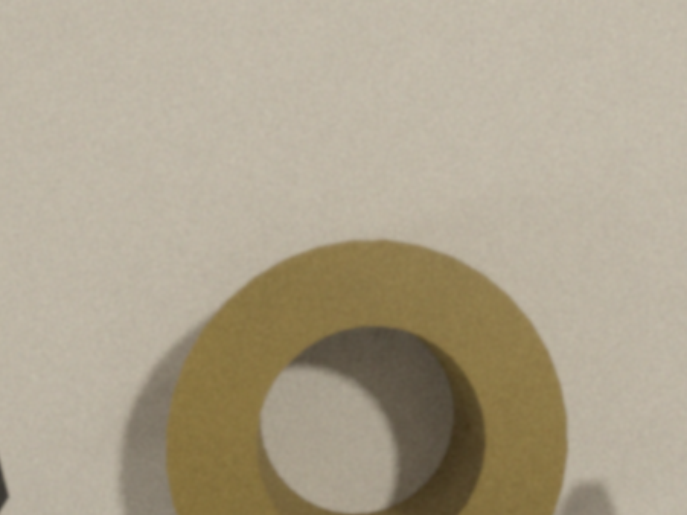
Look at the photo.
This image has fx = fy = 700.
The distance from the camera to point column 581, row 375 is 4.7 inches.
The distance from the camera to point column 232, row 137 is 4.6 inches.
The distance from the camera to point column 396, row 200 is 4.6 inches.
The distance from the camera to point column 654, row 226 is 4.8 inches.
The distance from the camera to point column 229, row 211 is 4.5 inches.
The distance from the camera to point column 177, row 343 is 4.5 inches.
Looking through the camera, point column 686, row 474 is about 4.8 inches away.
